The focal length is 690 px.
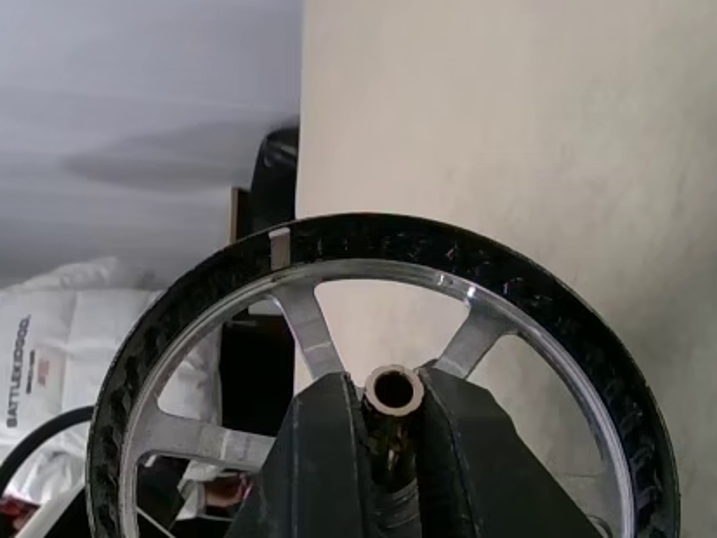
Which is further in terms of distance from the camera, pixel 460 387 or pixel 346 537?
pixel 460 387

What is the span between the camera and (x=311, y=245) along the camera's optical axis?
4.29 inches

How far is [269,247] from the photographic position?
0.108m

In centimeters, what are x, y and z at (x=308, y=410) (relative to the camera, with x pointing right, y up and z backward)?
(-0.6, -1.7, -7.9)

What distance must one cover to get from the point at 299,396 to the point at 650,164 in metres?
0.150

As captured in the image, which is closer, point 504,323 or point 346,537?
point 346,537

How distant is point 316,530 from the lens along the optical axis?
0.061m

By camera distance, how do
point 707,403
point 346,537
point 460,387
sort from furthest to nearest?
point 707,403 → point 460,387 → point 346,537

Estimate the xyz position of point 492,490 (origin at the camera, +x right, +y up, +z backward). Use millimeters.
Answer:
(13, -22, -68)

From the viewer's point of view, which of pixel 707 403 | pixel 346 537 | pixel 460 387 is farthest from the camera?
pixel 707 403

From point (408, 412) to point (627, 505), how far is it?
0.134ft

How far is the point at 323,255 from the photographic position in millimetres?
110

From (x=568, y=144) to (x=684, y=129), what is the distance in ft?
0.172

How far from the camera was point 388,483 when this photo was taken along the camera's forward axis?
9.4cm

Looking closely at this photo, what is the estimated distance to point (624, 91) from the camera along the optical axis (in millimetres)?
212

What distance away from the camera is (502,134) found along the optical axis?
0.284 meters

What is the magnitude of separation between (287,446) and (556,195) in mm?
187

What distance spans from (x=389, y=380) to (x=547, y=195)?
0.168 meters

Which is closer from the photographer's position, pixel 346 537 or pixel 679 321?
pixel 346 537

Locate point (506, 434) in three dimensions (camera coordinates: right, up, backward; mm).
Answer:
(17, -19, -78)

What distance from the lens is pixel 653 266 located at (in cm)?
19.0

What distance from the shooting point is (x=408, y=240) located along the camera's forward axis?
110mm
